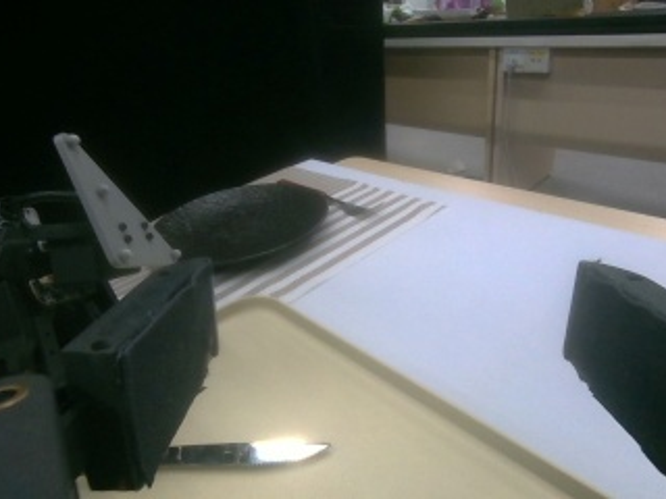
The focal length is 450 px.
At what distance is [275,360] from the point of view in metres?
0.339

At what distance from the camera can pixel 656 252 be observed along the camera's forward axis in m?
0.404

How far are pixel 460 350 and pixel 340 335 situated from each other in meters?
0.092

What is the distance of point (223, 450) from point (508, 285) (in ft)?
0.858

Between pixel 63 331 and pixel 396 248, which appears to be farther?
pixel 396 248

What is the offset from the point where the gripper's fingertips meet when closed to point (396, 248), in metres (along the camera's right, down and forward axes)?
(0.053, -0.007, 0.354)

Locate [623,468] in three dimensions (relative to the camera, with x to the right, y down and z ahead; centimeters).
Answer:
(15.5, 11.8, 23.5)

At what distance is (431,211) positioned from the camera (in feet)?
1.739

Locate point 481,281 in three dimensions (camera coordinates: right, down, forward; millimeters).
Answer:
(133, 29, 398)

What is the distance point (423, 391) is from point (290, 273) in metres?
0.199

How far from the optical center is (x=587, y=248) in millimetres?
423

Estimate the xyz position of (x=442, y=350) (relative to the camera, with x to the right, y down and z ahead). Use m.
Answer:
(0.081, 0.074, 0.330)

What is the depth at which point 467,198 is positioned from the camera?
549 millimetres

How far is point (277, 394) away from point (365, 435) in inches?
2.76

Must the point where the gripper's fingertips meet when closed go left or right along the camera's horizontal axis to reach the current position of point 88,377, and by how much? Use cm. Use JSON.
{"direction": "left", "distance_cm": 4.4}

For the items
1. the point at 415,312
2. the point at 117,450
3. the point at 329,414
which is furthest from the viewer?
the point at 415,312

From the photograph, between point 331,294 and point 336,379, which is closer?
point 336,379

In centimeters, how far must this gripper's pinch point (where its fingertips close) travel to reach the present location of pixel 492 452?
19.3

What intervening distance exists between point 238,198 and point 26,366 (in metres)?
0.383

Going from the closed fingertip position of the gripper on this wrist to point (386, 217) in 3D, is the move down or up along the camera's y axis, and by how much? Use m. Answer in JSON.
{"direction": "up", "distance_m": 0.044}

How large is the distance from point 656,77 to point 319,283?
102.1 cm

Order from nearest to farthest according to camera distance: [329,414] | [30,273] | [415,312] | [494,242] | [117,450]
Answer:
[117,450], [30,273], [329,414], [415,312], [494,242]

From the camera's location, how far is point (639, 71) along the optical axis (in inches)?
39.52

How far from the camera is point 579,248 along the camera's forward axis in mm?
425

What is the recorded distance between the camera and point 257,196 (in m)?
0.585

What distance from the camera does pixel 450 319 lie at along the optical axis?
35.9 cm

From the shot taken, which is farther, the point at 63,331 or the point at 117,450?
the point at 63,331
